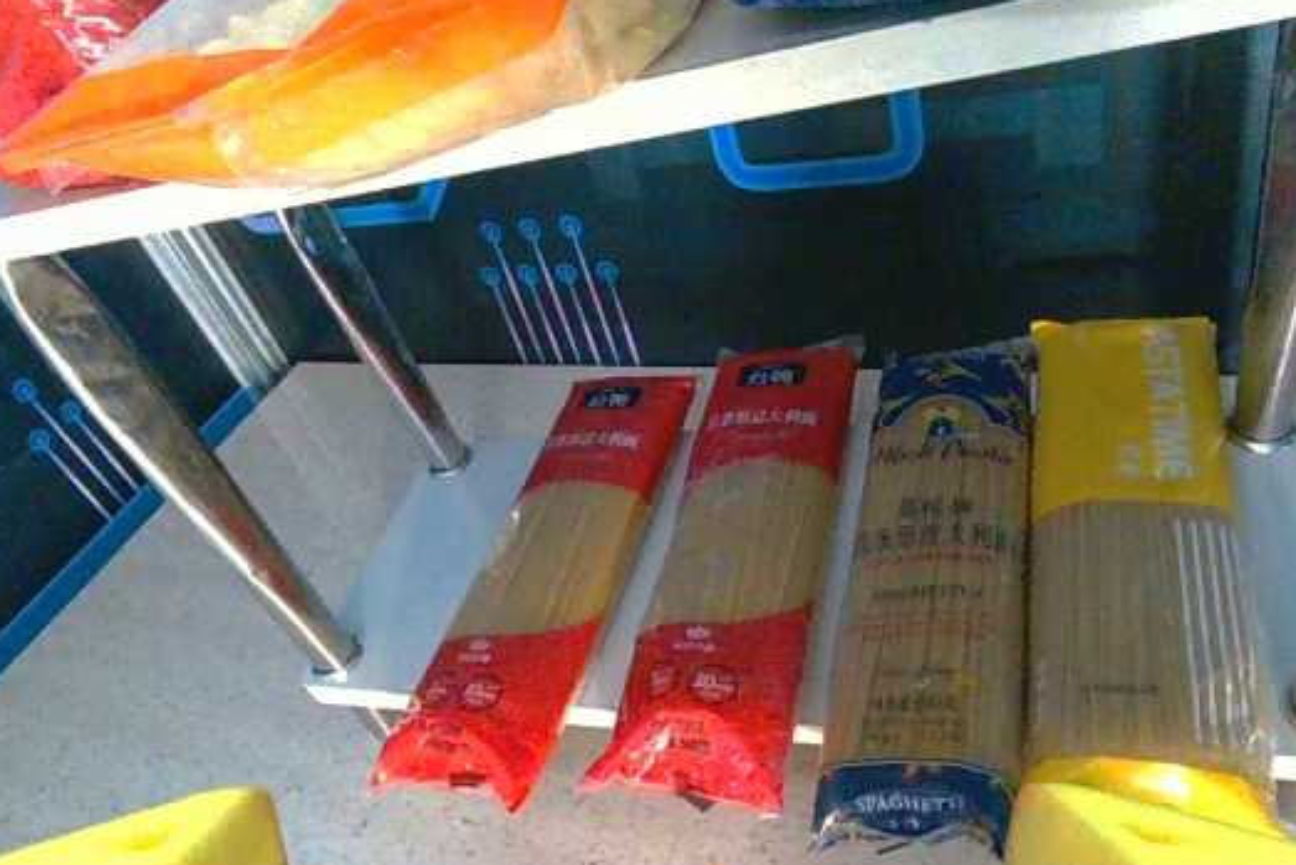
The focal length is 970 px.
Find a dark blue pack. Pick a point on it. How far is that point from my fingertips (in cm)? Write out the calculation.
Where the fingertips would meet: at (642, 836), depth ≈ 9.3 cm
Dark blue pack: at (935, 591), depth ≈ 41.2 cm
Ahead = object depth − fingertip depth = 41.2 − 9.3 = 31.9 cm
Right of the fingertips ≈ 12.9 cm
Down from the fingertips ≈ 1.4 cm
Distance = √(ahead² + right² + down²) = √(31.9² + 12.9² + 1.4²) = 34.4 cm
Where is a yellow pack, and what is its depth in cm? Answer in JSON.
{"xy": [1141, 566], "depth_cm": 39.2}
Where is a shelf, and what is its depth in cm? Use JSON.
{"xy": [427, 578], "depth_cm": 56.5}
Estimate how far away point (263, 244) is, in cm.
87.8
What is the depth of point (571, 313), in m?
0.775
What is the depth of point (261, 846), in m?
0.089
